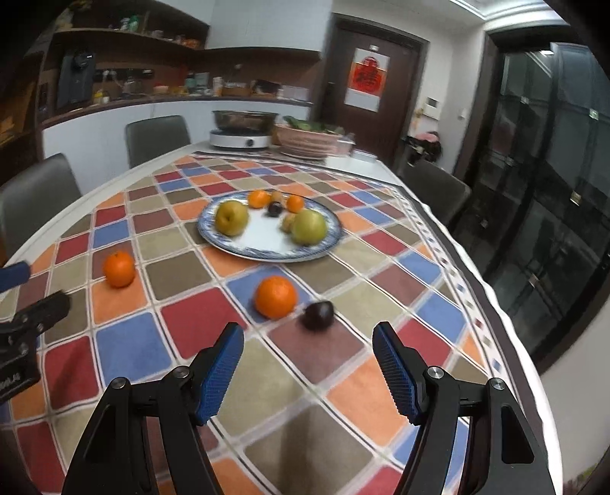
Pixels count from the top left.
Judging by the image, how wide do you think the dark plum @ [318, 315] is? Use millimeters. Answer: About 36 millimeters.
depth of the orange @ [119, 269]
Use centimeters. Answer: The camera is 18.4 centimeters from the orange @ [119, 269].
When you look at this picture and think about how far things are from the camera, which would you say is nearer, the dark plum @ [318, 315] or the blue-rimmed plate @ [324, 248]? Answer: That's the dark plum.
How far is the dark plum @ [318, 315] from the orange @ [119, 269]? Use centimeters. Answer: It's about 20.8 centimeters.
